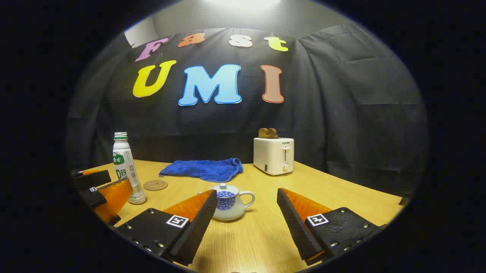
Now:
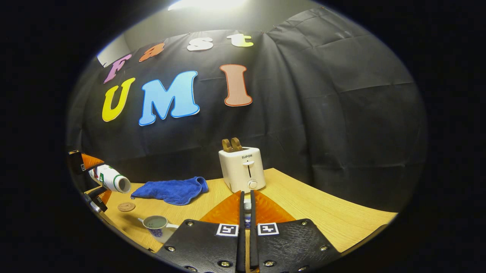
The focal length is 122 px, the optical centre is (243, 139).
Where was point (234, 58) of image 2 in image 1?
[272, 60]
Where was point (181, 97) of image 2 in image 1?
[225, 86]
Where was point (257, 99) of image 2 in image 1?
[288, 99]
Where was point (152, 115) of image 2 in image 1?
[194, 97]
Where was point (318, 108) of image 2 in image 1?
[338, 114]
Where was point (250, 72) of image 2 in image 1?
[284, 75]
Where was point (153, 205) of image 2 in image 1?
[190, 182]
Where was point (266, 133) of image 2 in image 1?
[292, 129]
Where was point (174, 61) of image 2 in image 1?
[216, 52]
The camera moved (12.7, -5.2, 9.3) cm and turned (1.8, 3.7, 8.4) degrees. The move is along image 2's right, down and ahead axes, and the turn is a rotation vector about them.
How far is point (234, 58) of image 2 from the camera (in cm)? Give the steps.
Match in image 1: (272, 60)
Lens distortion: too large to triangulate
Estimated depth ≈ 65.0 cm
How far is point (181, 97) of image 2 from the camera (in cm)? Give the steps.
Match in image 1: (225, 86)
Lens distortion: too large to triangulate
Estimated depth ≈ 55.1 cm
